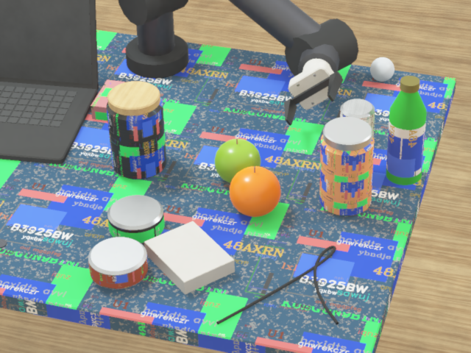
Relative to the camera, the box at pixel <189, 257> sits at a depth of six feet.
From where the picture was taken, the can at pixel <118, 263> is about six feet away.
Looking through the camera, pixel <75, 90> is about seven feet away.
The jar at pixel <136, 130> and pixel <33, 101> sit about one foot from each other.
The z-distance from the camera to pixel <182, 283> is six feet.
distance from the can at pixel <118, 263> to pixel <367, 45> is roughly seven feet
